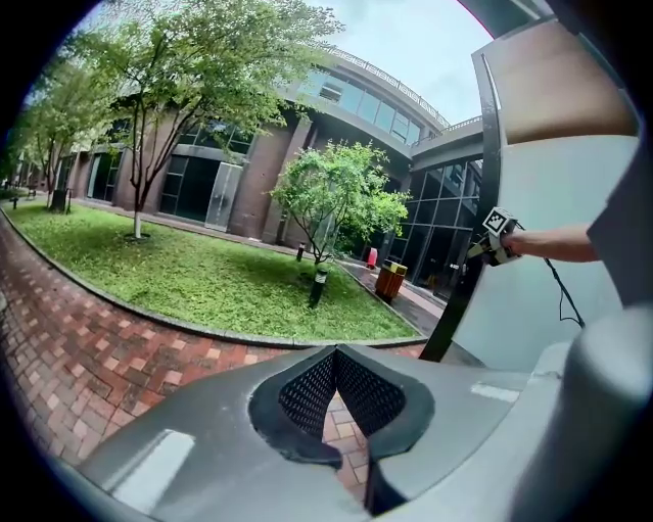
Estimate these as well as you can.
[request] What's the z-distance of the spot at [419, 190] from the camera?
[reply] 19.0 feet.
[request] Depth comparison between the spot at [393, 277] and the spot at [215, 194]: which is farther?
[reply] The spot at [215, 194].
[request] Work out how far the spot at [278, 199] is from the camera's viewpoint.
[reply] 8.3 feet.
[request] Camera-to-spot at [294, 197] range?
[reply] 7.7 feet.
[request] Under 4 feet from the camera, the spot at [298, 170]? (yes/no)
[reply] No.
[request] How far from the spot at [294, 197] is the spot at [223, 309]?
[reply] 6.2 feet.
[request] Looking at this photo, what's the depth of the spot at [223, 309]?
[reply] 4.6 feet.
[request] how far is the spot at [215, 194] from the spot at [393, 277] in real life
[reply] 21.6 feet.
